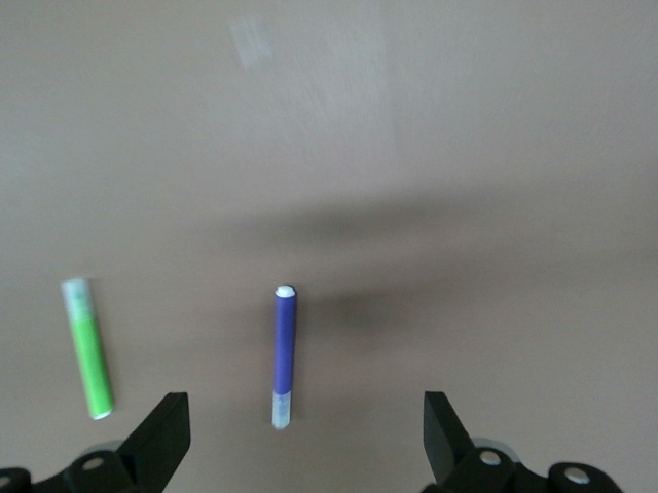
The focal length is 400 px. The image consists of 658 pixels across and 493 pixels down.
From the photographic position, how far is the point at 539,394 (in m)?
0.34

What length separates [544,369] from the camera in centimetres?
33.1

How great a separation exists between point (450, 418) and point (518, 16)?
265mm

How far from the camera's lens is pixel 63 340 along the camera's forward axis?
1.142ft

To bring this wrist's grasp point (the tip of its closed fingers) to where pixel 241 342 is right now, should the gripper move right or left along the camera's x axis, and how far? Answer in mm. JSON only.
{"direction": "left", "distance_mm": 67}

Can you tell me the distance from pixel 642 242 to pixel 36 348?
510mm

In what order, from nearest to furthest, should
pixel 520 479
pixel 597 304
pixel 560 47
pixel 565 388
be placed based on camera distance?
pixel 520 479 < pixel 560 47 < pixel 597 304 < pixel 565 388

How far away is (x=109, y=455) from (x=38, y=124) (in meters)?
0.29

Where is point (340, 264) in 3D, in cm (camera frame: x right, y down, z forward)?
(0.7, 1.1, 31.6)

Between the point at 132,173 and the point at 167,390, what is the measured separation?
0.19 metres

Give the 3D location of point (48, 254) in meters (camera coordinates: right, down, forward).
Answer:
(-0.235, 0.003, 0.327)

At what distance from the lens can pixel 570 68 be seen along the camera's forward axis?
0.27 m

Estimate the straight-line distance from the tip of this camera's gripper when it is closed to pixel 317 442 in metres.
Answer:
0.23

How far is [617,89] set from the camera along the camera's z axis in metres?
0.27

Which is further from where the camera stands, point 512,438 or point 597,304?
point 512,438

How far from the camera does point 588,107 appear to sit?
27.6 cm

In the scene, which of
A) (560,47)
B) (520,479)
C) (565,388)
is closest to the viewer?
(520,479)

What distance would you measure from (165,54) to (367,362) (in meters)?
0.28

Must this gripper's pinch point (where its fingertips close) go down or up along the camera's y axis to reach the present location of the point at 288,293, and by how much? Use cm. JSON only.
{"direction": "up", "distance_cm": 2.8}

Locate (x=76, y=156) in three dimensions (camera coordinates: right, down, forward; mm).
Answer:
(-197, -73, 304)

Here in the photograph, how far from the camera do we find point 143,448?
0.12m

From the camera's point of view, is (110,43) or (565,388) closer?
(110,43)

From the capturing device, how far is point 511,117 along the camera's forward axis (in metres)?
0.28

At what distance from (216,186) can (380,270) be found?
0.14 metres

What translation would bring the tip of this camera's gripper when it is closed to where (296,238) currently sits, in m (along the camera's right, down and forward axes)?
(-0.017, -0.072, 0.148)

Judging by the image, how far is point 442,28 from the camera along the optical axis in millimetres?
268
